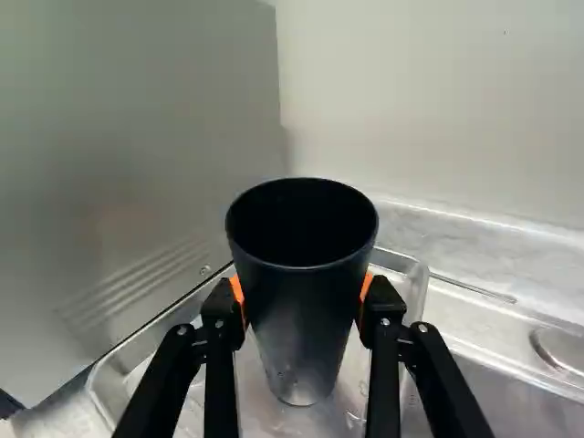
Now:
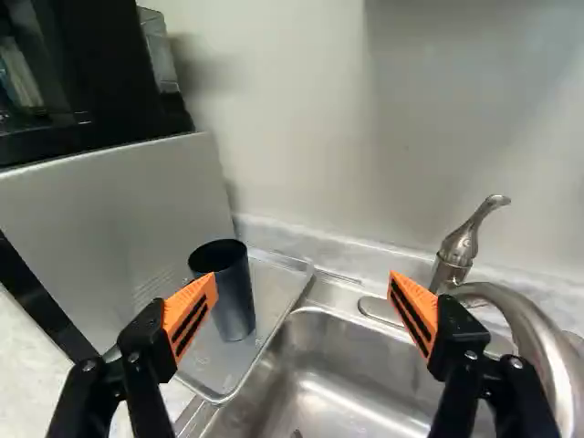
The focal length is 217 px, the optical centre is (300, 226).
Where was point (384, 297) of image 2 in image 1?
[573, 331]
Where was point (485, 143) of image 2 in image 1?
out of view
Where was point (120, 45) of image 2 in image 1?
out of view
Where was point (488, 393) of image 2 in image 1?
on the gripper
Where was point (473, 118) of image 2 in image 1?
out of view
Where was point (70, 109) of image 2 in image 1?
out of view
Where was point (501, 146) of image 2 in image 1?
out of view
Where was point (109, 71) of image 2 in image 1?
out of view
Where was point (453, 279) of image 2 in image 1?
out of view
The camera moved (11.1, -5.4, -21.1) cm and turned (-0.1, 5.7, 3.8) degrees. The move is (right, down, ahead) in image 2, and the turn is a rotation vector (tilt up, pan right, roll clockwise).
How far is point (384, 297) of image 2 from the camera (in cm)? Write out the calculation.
In image 1: (573, 331)
Lens distortion: too large to triangulate
Depth ≈ 46.5 cm
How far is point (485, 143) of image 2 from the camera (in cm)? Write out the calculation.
In image 1: out of view, so can't triangulate
Depth ≈ 33.3 cm
